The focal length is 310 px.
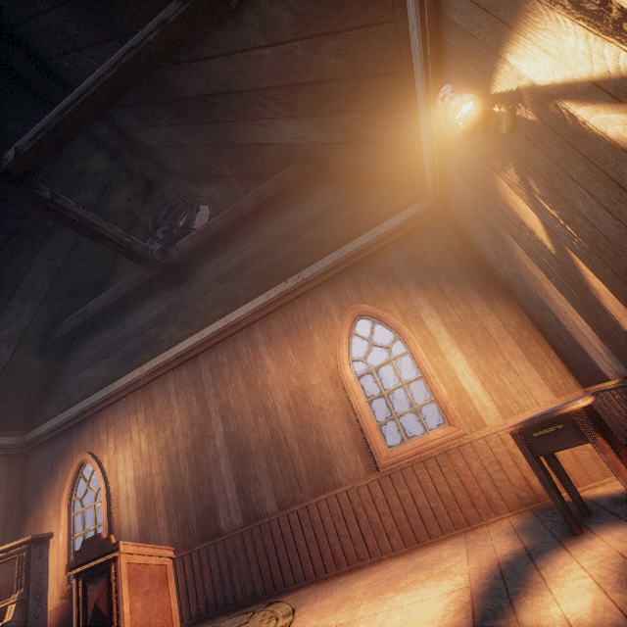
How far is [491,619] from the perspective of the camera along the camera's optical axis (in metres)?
1.87

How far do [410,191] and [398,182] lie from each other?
0.26 metres

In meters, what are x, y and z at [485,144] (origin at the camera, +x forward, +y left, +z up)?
(2.82, -1.55, 1.52)

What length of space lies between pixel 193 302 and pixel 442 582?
5.73 metres

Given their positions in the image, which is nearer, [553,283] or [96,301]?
[553,283]

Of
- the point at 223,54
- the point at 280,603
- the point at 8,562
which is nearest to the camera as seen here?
the point at 280,603

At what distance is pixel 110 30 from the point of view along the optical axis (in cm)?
438

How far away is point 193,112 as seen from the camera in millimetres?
5395

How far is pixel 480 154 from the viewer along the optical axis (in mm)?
2988

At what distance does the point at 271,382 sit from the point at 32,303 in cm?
571

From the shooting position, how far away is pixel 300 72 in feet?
12.9

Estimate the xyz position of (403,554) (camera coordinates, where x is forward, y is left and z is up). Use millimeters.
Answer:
(3637, -1040, -2790)

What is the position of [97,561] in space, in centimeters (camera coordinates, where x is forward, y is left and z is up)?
(281, 194, -223)

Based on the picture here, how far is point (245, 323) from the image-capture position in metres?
5.54

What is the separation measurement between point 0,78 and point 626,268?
9071mm

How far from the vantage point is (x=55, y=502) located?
6.12 m

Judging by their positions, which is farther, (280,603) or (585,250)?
(280,603)

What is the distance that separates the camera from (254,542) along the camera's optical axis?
4375mm

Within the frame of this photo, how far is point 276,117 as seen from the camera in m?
4.80

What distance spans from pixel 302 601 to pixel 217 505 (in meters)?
1.91

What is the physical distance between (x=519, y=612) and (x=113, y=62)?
6.06 m

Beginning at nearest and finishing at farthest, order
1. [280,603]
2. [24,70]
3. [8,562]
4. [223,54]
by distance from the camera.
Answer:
[280,603] → [223,54] → [8,562] → [24,70]

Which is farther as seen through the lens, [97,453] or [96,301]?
[96,301]
